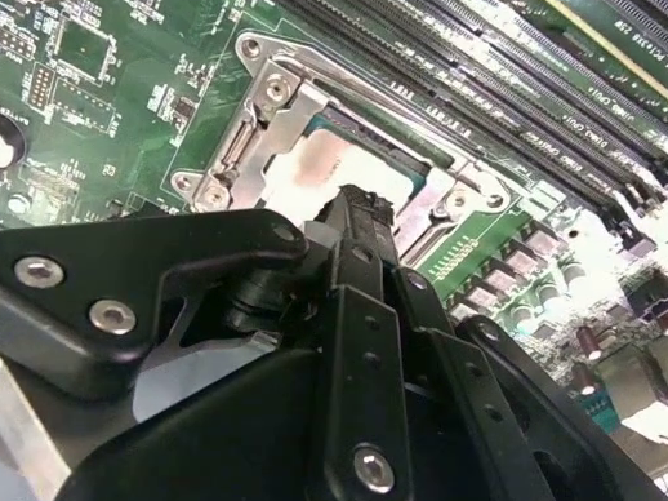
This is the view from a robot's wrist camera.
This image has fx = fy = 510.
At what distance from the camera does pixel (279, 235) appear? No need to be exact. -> 4 inches.
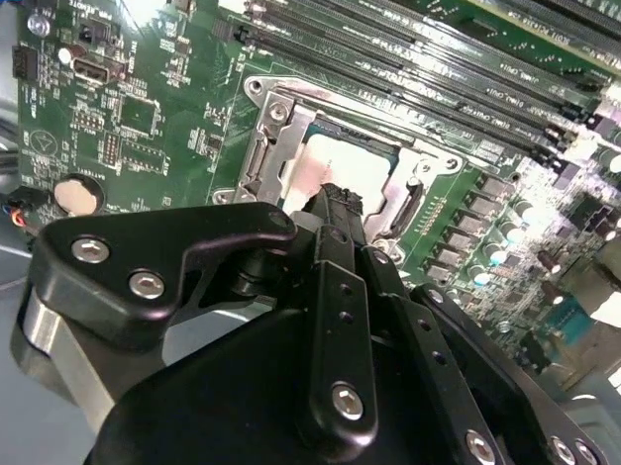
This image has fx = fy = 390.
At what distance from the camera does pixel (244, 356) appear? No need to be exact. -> 3 inches.
